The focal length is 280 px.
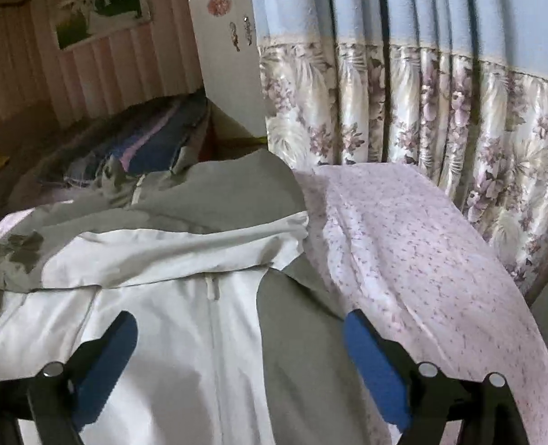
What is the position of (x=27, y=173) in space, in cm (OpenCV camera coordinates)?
(-180.6, -39.8, 144.6)

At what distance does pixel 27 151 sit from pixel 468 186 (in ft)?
10.812

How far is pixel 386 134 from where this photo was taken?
52.0 cm

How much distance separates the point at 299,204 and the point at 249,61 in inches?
92.52

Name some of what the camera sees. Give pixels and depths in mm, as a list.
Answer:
- pink floral bedsheet [420, 275]: 277 mm
- flowered curtain [443, 107]: 449 mm
- jacket [193, 366]: 202 mm

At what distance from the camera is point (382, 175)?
46.0 cm

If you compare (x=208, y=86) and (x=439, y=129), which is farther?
(x=208, y=86)

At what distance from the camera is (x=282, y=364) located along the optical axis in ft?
0.655

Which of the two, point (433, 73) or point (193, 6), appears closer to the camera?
point (433, 73)

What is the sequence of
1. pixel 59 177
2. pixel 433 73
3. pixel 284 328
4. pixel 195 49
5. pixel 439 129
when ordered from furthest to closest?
pixel 195 49, pixel 59 177, pixel 439 129, pixel 433 73, pixel 284 328

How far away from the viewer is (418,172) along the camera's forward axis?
18.47 inches

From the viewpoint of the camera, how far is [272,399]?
0.593 feet

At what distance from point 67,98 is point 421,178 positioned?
3.858 metres

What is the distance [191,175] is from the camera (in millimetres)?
465

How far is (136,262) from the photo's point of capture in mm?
271

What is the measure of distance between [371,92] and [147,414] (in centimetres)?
55.7

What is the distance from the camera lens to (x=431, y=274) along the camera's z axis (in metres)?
0.276

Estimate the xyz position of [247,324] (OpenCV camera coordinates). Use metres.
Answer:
(-0.022, 0.091, 0.237)
